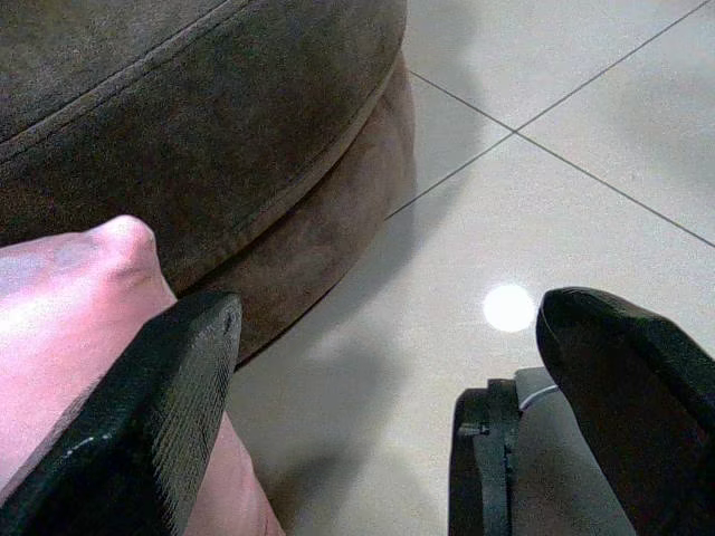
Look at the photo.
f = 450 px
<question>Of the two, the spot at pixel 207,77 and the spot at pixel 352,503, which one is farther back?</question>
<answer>The spot at pixel 352,503</answer>
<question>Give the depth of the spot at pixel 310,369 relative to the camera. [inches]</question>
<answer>Approximately 19 in</answer>
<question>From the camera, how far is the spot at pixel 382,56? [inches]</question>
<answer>Approximately 16 in</answer>
